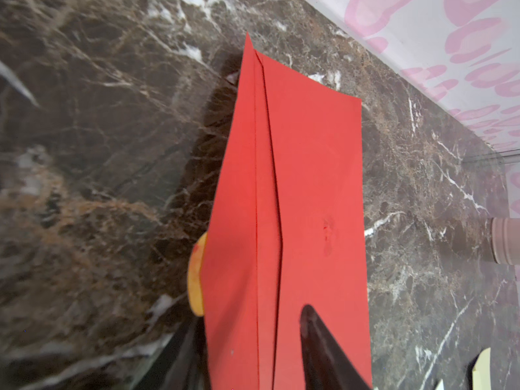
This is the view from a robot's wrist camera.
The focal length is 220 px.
- If this image were rotated a full 360 degrees, on which side of the gold seal located at (195, 276) would the envelope located at (313, 167) be, right or left?
= right
- If the image were flipped so that up becomes down, which side of the envelope located at (313, 167) would the gold seal located at (195, 276) be on, right or left?
= left
- If the gold seal located at (195, 276) were moved to exactly where the envelope located at (313, 167) is, would it look bigger in the photo?
= no
- Pulled directly away from the camera, would the envelope located at (313, 167) lead the way ahead of the gold seal located at (195, 276)?
= yes
